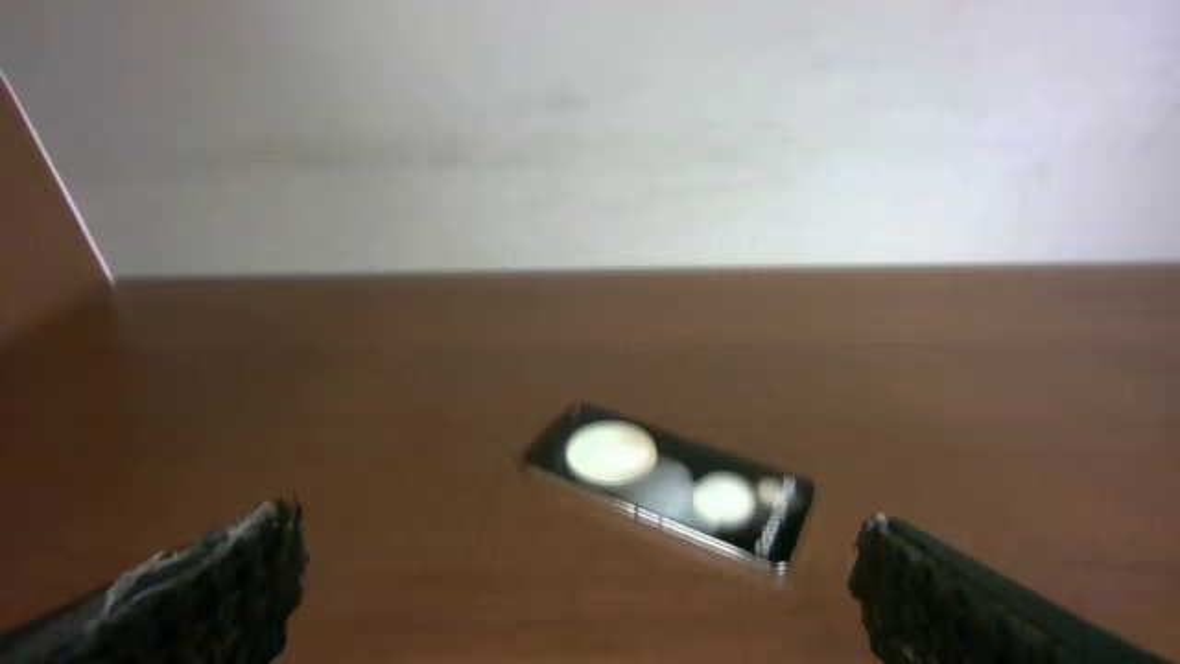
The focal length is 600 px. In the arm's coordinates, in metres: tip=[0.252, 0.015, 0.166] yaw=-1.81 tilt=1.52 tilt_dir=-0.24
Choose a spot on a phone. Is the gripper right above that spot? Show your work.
Phone: at (714, 498)
Spot straight below the gripper: below the picture
Error right in the picture ≈ 0.065 m
Error up in the picture ≈ 0.191 m
Picture right, in the arm's axes = (cos(yaw), sin(yaw)) = (cos(-1.81), sin(-1.81)) = (-0.237, -0.972)
Picture up, in the arm's axes = (-sin(yaw), cos(yaw)) = (0.972, -0.237)
Move = error right · picture right + error up · picture up = 0.065 · (-0.237, -0.972) + 0.191 · (0.972, -0.237) = (0.170, -0.108) m
Target = tip + move = (0.252, 0.015) + (0.170, -0.108) = (0.422, -0.093) m
Distance to move = √(0.170² + (-0.108)²) = 0.201 m
Lined up (within 0.02 m)? 0.201 ≥ 0.02, so no
